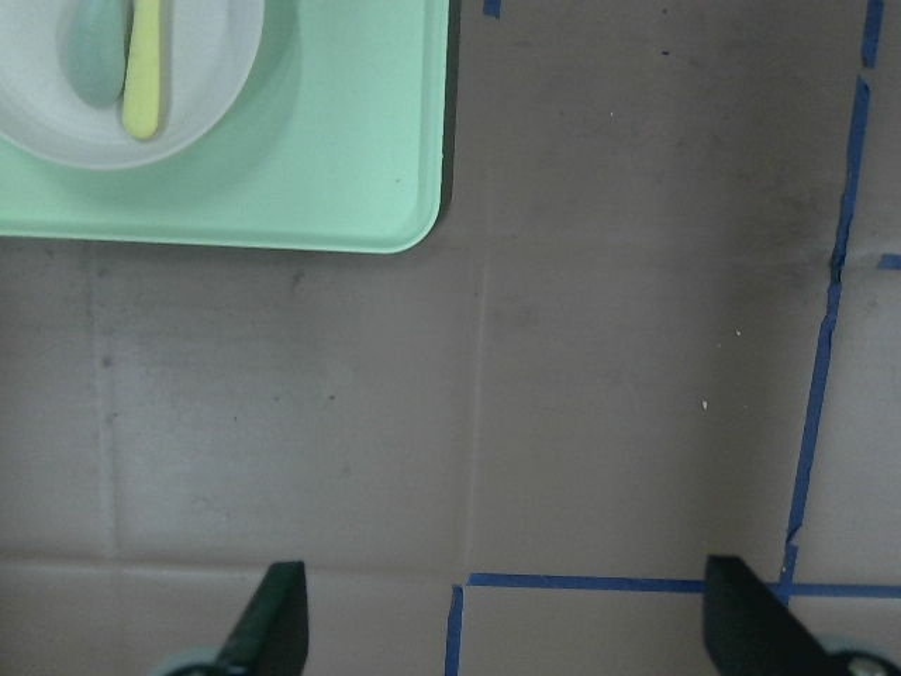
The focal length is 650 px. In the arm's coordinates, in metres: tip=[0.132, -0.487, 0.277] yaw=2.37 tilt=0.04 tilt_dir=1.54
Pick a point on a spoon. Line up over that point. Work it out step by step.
Spoon: pixel (95, 45)
Going straight down, the gripper lands at: (463, 371)
Gap right in the picture ≈ -0.216 m
Gap up in the picture ≈ 0.205 m
Picture right, in the arm's axes = (cos(yaw), sin(yaw)) = (cos(2.37), sin(2.37)) = (-0.717, 0.697)
Picture up, in the arm's axes = (-sin(yaw), cos(yaw)) = (-0.697, -0.717)
Move = gap right × picture right + gap up × picture up = -0.216 × (-0.717, 0.697) + 0.205 × (-0.697, -0.717) = (0.012, -0.298) m
Target = tip + move = (0.132, -0.487) + (0.012, -0.298) = (0.144, -0.785) m
Distance to move = √(0.012² + (-0.298)²) = 0.298 m
Already lined up (within 0.02 m)? 0.298 ≥ 0.02, so no
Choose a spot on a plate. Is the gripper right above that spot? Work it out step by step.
Plate: pixel (211, 48)
Going straight down, the gripper lands at: (463, 371)
Gap right in the picture ≈ -0.149 m
Gap up in the picture ≈ 0.204 m
Picture right, in the arm's axes = (cos(yaw), sin(yaw)) = (cos(2.37), sin(2.37)) = (-0.717, 0.697)
Picture up, in the arm's axes = (-sin(yaw), cos(yaw)) = (-0.697, -0.717)
Move = gap right × picture right + gap up × picture up = -0.149 × (-0.717, 0.697) + 0.204 × (-0.697, -0.717) = (-0.035, -0.250) m
Target = tip + move = (0.132, -0.487) + (-0.035, -0.250) = (0.097, -0.737) m
Distance to move = √((-0.035)² + (-0.250)²) = 0.252 m
Lined up (within 0.02 m)? 0.252 ≥ 0.02, so no
